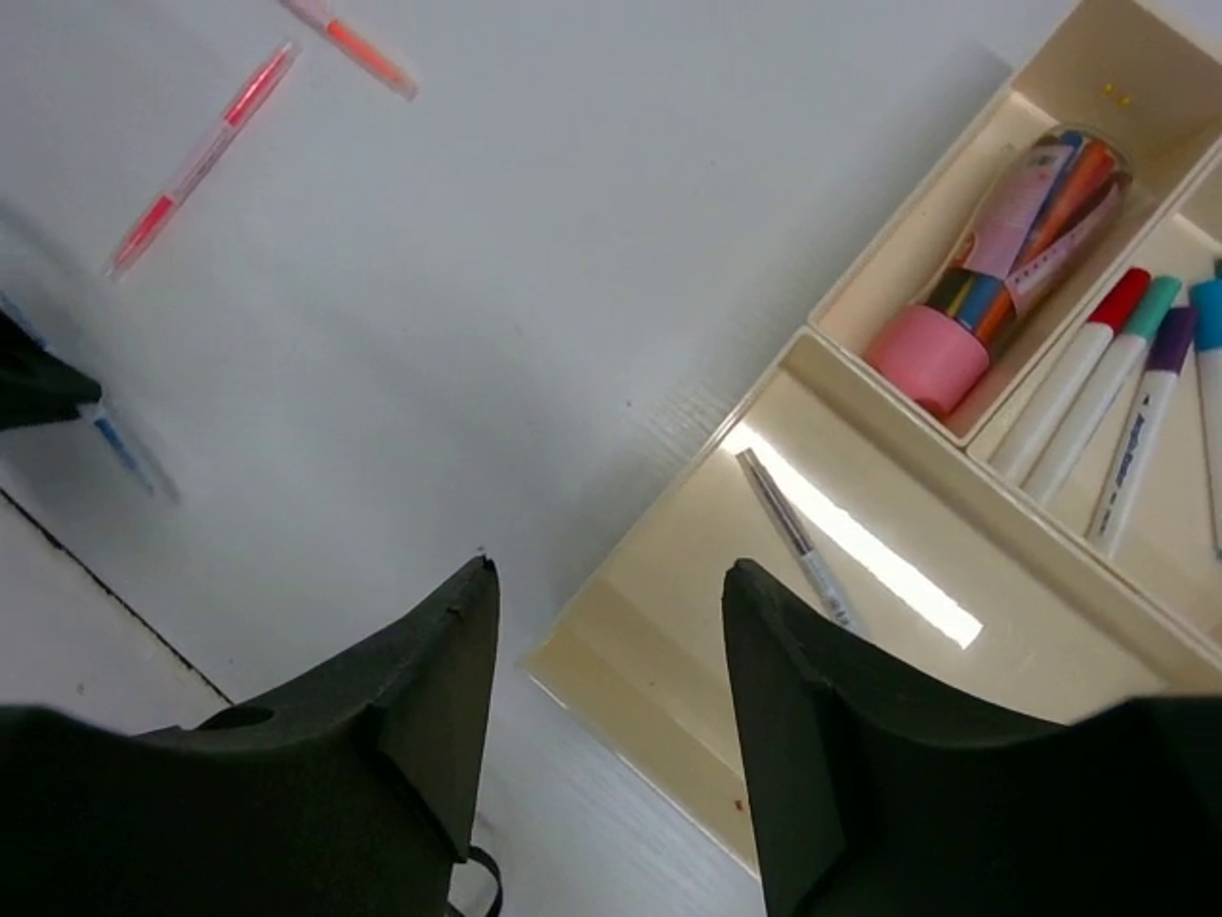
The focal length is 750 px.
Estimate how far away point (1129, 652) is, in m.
0.319
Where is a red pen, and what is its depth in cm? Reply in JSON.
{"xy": [270, 75], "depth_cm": 37.6}
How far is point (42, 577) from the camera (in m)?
0.376
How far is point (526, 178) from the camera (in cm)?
36.0
